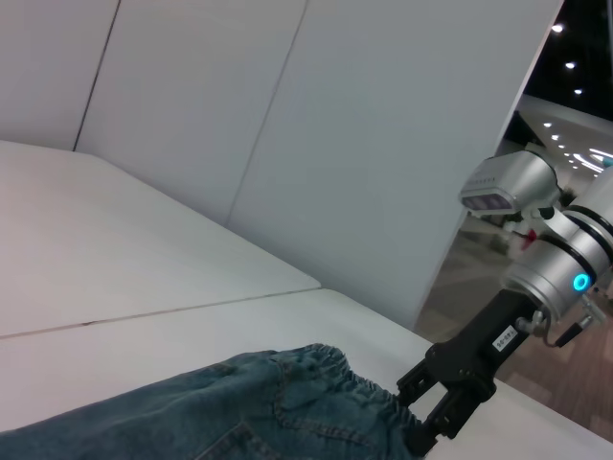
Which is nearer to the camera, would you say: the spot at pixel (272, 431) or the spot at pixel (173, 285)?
the spot at pixel (272, 431)
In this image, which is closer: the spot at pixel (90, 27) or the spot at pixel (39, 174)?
the spot at pixel (39, 174)
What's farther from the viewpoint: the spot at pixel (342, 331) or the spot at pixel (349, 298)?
the spot at pixel (349, 298)
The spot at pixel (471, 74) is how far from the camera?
approximately 87.8 cm
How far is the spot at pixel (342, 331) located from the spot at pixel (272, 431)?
approximately 35.2 cm
